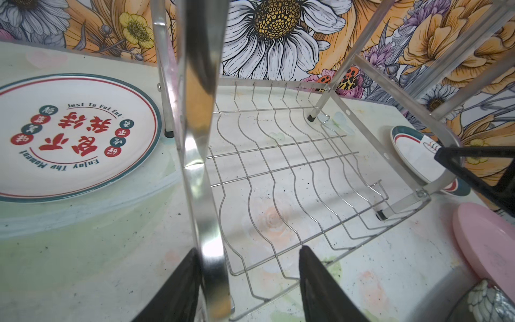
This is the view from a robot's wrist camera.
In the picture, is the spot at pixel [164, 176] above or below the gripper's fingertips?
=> above
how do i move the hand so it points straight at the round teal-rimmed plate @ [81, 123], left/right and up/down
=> left by 9.3 inches, then up by 0.5 inches
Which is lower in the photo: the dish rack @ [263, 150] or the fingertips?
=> the fingertips
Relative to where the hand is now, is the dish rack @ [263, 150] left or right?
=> right
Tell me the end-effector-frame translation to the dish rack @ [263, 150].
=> right by 0.8 inches, then down by 1.9 inches, then forward by 8.9 inches
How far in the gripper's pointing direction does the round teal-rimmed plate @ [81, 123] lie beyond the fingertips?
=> around 7.1 inches
